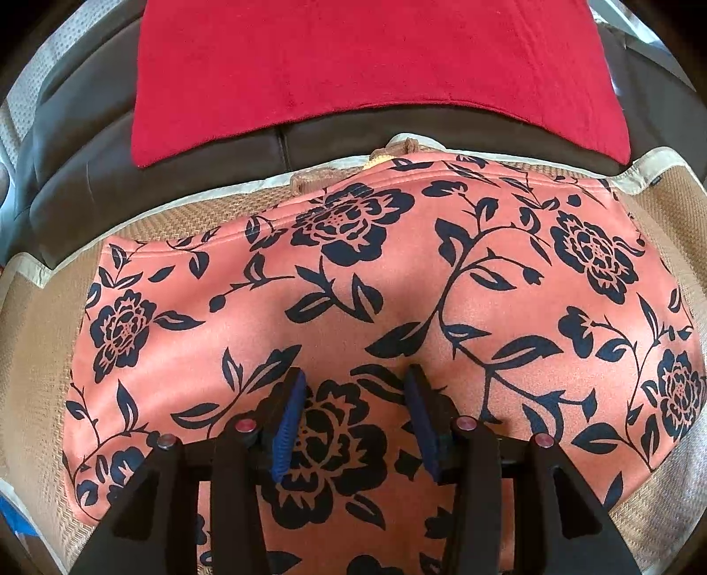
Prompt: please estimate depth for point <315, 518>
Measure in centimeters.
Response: 8.8 centimeters

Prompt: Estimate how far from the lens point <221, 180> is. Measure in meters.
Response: 0.330 meters

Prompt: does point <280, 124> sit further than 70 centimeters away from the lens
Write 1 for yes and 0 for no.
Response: 0

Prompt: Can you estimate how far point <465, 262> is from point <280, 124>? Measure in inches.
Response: 11.9 inches

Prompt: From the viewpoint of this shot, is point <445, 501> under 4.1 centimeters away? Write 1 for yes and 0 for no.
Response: 0

